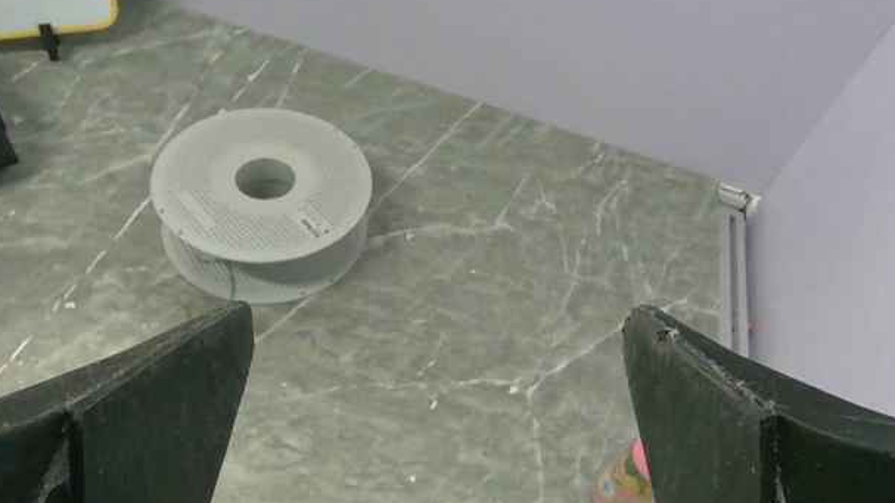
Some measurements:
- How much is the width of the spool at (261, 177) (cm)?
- It's about 18.6 centimetres across.
